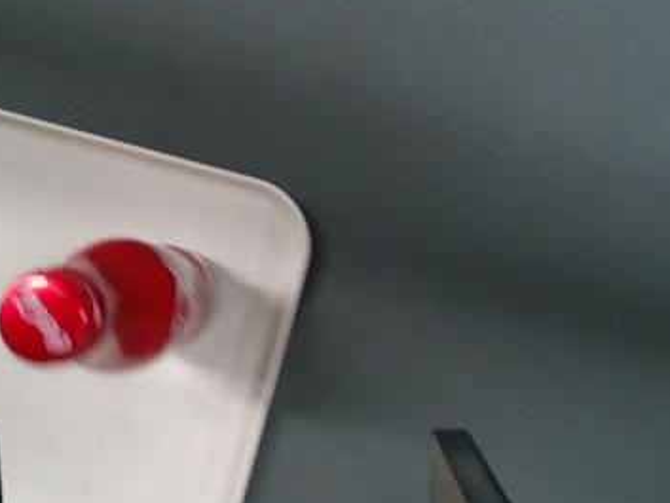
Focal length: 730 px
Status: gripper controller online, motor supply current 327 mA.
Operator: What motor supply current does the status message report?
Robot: The reported motor supply current is 327 mA.
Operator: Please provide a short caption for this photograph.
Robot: Red-capped bottle on a pale tray
Operator: Is the spot at 215,226 less than 8.1 inches from the camera? Write 1 for yes and 0 for no.
Robot: 0
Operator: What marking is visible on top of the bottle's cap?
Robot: The cap bears pale, script-like lettering on a red background.
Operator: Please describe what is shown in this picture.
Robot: A bottle with a red cap and a red label stands on a pale tray, which rests on a dark grey surface.
